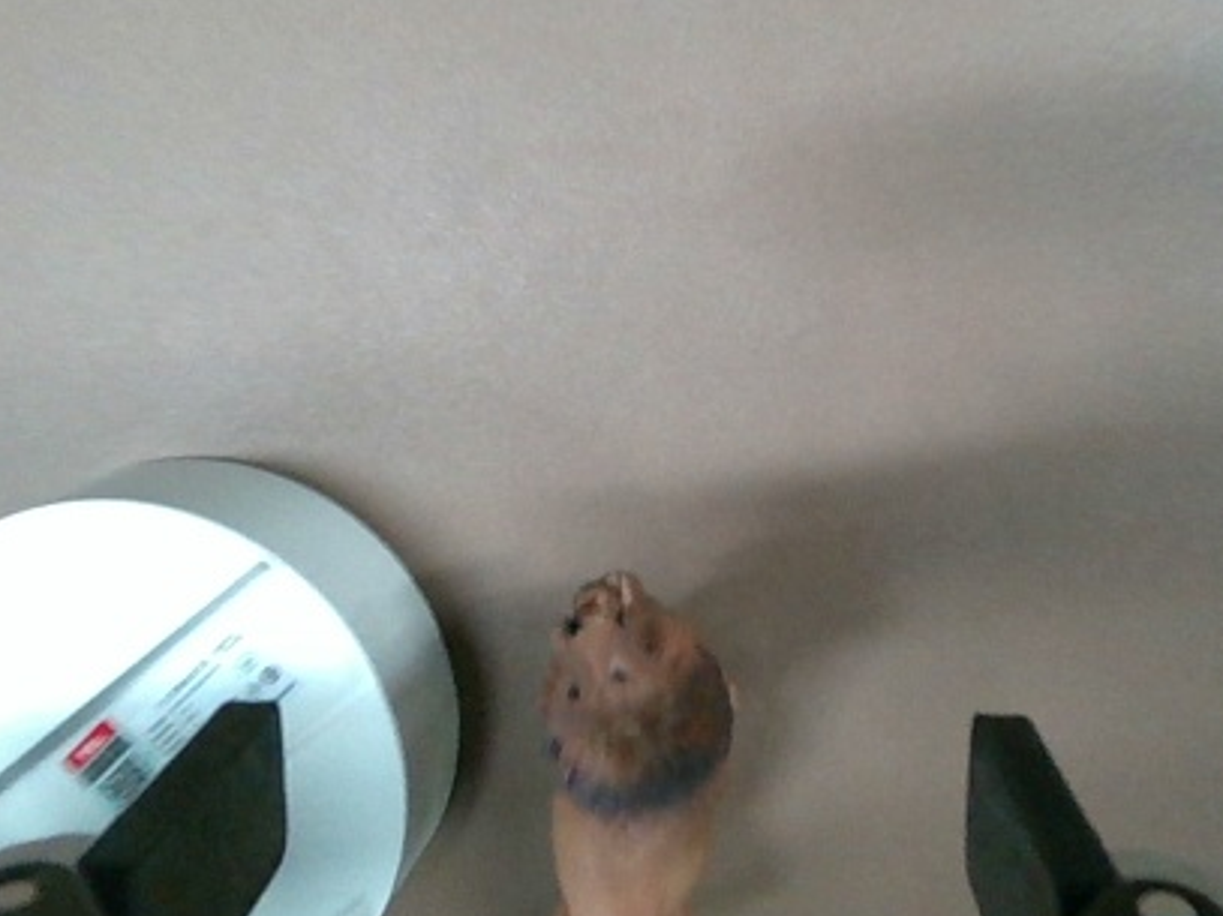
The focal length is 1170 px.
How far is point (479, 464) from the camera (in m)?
0.256
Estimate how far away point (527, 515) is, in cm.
25.6
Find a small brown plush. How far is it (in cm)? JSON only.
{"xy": [635, 701], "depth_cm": 18.8}
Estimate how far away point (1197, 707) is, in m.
0.250
